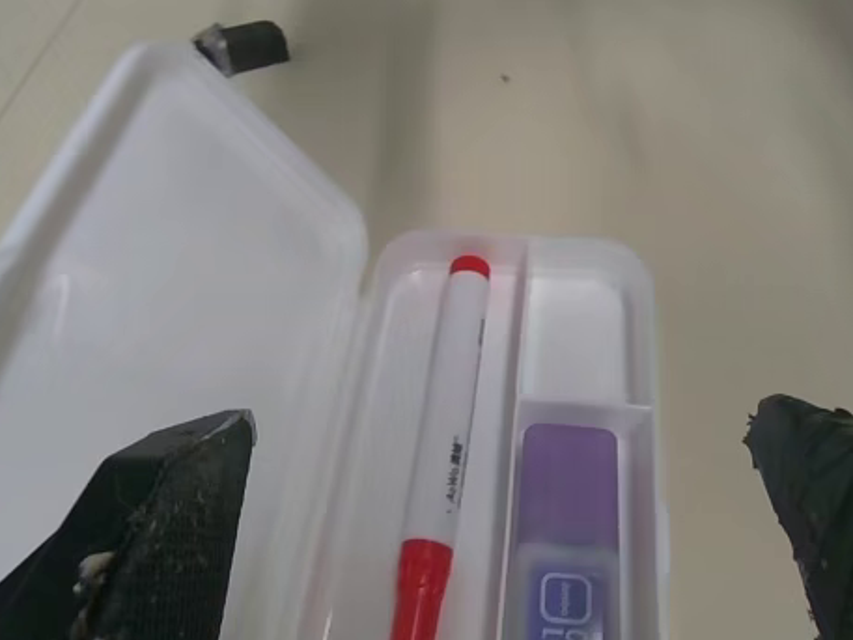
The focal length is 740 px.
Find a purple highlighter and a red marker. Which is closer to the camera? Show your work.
Purple highlighter: at (568, 614), depth: about 17.0 cm
Red marker: at (437, 478), depth: about 19.6 cm
Depths: 17.0 < 19.6
Closer: purple highlighter
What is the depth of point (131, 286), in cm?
16.5
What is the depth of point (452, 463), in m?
0.198
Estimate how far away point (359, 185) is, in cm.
26.9
